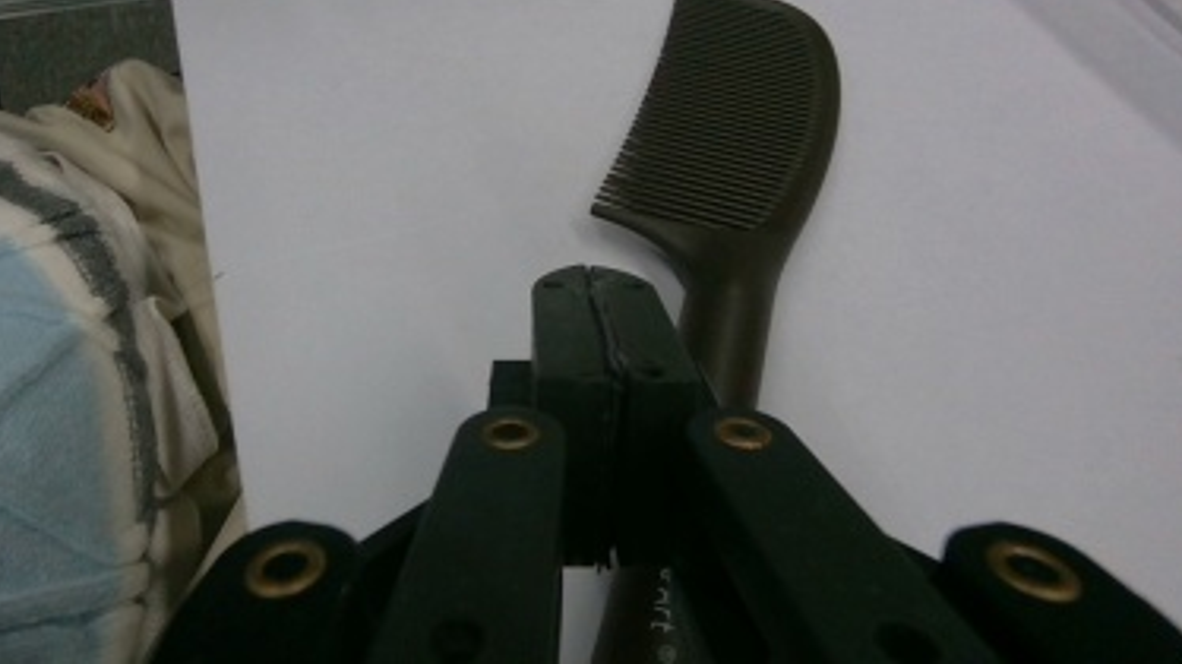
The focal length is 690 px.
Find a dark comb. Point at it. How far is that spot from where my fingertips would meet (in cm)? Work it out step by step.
Where the fingertips would meet: at (584, 323), depth ≈ 11.2 cm
Dark comb: at (709, 188), depth ≈ 16.8 cm
Forward = object depth - fingertip depth = 16.8 - 11.2 = 5.6 cm
Right of the fingertips ≈ 3.5 cm
Down from the fingertips ≈ -3.0 cm
Distance = √(forward² + right² + down²) = √(5.6² + 3.5² + (-3.0)²) = 7.3 cm
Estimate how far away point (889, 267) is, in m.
0.17
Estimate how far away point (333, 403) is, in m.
0.14
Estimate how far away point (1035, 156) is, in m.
0.19
